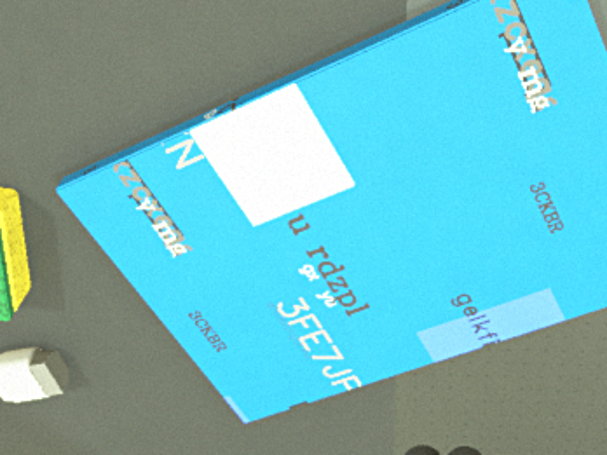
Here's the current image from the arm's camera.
(1) Which would the camera see as farther away: the plug located at column 28, row 373 or the book located at column 393, row 201?
Solution: plug
(2) Which would the camera see as farther away: point column 421, row 101 or point column 9, row 203?
Solution: point column 9, row 203
(3) Quick one: depth of point column 597, row 319? In centimetres, please.
Solution: 38.2
(4) What is the direct line distance between point column 421, row 101 and point column 597, row 319? In centimetres, please.
Solution: 14.7
(5) Estimate depth: point column 367, row 312. In centimetres, please.
Solution: 38.2
(6) What is the true 3D distance from point column 327, row 311 to the book located at column 393, row 201? In centimetres, please.
Solution: 6.9
(7) Camera distance of point column 262, row 243? In centimetres, please.
Solution: 36.6
